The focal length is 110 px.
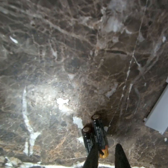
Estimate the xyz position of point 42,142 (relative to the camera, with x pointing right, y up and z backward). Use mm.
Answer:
(-42, -58, -119)

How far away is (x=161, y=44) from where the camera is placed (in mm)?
77

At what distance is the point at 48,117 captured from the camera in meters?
0.11

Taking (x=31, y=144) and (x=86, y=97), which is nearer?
(x=86, y=97)

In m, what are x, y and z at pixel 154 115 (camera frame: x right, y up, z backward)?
(0.067, -0.028, -0.090)

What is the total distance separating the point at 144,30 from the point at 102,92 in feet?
0.19

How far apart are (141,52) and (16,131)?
139mm

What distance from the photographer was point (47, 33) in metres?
0.09

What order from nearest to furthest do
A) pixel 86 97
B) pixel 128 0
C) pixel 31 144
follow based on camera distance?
1. pixel 128 0
2. pixel 86 97
3. pixel 31 144

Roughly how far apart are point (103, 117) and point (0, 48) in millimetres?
101

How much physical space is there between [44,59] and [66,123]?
0.06 meters

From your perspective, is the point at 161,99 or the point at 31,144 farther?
the point at 31,144

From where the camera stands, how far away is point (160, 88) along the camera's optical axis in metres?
0.09

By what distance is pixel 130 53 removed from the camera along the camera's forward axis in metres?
0.08

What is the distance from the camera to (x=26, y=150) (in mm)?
125

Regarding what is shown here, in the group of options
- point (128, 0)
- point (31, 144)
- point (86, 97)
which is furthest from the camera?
point (31, 144)

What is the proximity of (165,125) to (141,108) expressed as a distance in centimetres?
3.0

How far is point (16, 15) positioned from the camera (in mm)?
92

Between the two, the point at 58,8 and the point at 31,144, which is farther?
the point at 31,144

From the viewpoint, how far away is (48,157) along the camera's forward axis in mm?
123

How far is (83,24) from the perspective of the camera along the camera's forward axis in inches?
3.34

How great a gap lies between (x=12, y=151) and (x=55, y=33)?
12.3 centimetres

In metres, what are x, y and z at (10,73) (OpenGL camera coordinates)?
(-0.060, 0.008, -0.105)
